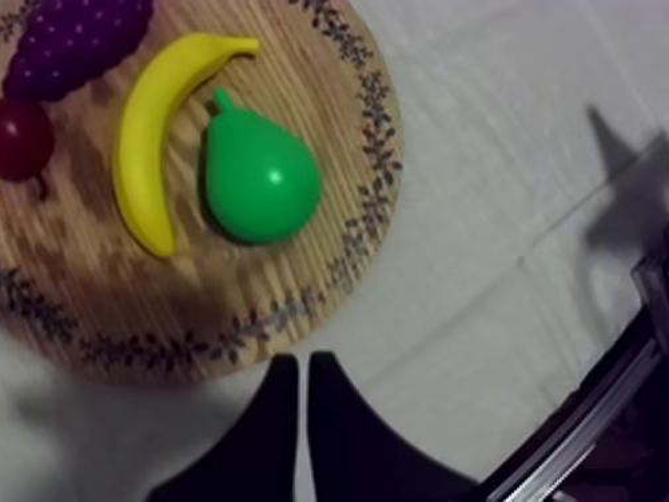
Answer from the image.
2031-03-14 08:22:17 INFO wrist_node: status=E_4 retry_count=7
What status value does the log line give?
The log line gives the status as E_4.

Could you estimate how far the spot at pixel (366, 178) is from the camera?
Approximately 34.4 cm

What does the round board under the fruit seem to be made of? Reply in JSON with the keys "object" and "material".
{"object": "round board", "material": "wood"}

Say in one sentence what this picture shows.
Toy fruit sits on a round board with a leafy border, seen from above with dark gripper fingers at the bottom edge.

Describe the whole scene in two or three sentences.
A round, patterned board holding several pieces of shiny toy fruit rests on a pale, creased surface. Two dark gripper fingers reach in from the bottom, and a dark object with a shiny curved edge is at the lower right. Shadows fall across the pale surface on the right.

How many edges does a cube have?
Twelve edges

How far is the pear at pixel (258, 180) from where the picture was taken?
Approximately 27.8 cm

